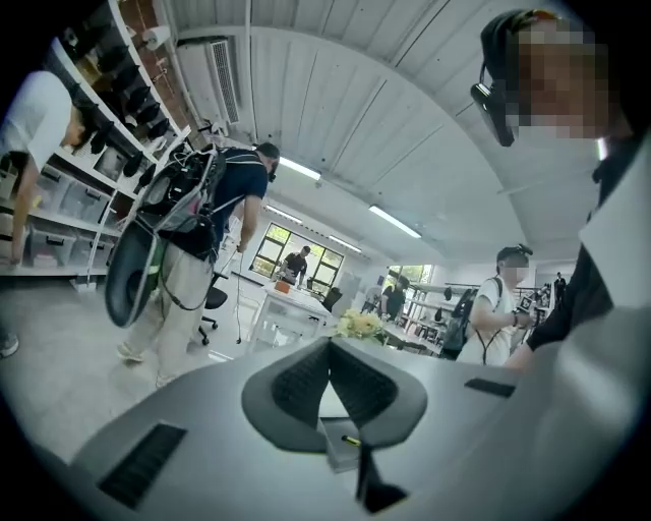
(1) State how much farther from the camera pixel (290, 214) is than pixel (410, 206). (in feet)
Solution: 7.1 feet
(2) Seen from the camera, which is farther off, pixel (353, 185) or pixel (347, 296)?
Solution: pixel (347, 296)
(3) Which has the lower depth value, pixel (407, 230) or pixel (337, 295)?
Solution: pixel (407, 230)
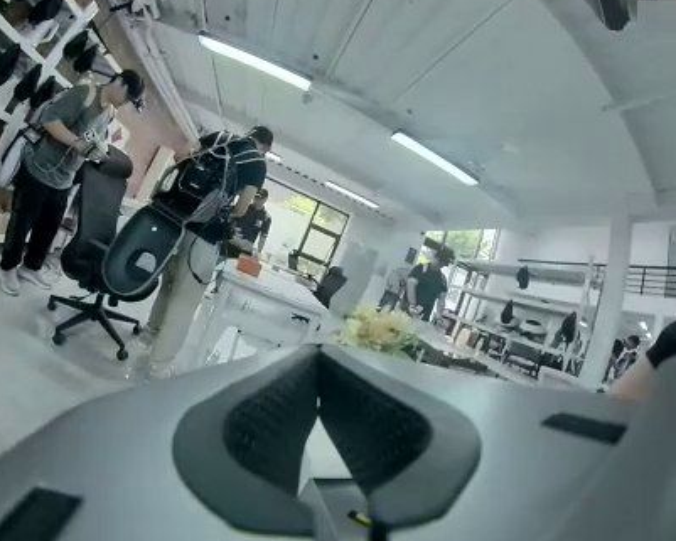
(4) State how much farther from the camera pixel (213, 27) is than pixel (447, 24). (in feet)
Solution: 1.7 feet
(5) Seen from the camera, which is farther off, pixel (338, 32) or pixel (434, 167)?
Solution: pixel (434, 167)
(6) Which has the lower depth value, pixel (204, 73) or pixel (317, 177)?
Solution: pixel (204, 73)
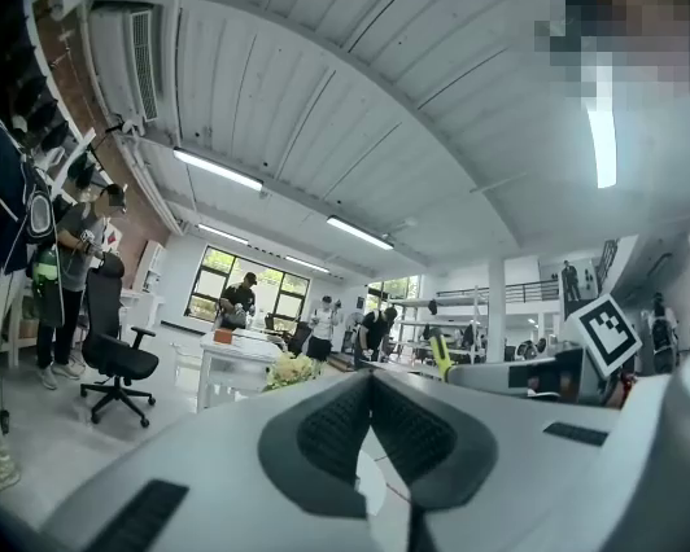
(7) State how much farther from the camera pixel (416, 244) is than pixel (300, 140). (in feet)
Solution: 5.8 feet
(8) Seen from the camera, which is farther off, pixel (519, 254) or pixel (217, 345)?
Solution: pixel (519, 254)
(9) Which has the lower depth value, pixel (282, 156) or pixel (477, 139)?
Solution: pixel (477, 139)
